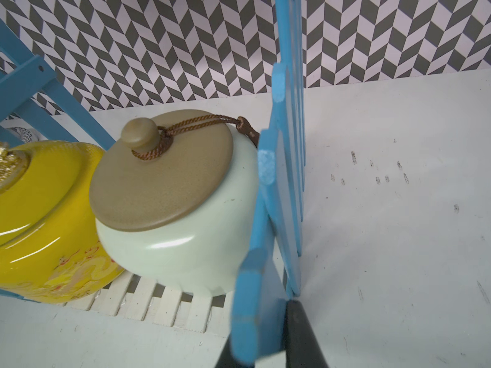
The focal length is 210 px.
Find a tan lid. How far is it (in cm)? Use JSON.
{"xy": [142, 193], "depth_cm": 12.0}
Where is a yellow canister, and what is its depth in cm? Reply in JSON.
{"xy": [24, 246], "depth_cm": 14.2}
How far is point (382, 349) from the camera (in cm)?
16.4
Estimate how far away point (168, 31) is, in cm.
32.3
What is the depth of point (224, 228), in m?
0.12
